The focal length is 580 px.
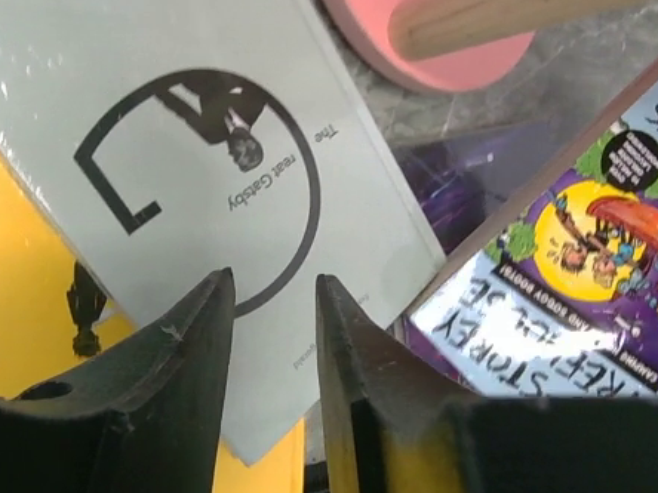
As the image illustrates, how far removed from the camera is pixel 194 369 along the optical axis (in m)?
0.09

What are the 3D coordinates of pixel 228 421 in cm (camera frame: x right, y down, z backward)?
(-4.4, 7.6, -25.3)

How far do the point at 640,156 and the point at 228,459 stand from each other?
0.25m

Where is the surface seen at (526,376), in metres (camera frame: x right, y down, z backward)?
(0.103, 0.068, -0.311)

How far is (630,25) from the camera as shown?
48.0cm

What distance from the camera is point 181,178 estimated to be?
23.2 cm

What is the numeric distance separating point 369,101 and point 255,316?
0.477 feet

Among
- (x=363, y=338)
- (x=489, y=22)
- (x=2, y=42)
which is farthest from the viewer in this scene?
(x=489, y=22)

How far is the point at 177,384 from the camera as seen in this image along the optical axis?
81 millimetres

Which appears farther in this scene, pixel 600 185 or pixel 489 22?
pixel 600 185

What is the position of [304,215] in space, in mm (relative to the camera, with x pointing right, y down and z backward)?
(-12, -14, -268)

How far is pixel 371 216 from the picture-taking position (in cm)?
29.0

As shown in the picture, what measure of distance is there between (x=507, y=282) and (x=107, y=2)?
0.744 feet

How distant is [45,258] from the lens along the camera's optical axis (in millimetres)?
224

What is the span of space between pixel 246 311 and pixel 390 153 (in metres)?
0.11

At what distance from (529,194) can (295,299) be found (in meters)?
0.14

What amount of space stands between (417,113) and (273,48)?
0.12 metres

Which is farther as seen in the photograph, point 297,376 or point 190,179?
point 297,376

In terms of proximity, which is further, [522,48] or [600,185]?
[522,48]

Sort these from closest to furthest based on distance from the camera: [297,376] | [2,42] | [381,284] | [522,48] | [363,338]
1. [363,338]
2. [2,42]
3. [297,376]
4. [381,284]
5. [522,48]

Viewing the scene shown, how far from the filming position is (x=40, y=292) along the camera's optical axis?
0.737ft

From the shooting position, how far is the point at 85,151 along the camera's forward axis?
0.690ft

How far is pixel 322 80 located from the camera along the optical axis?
269mm
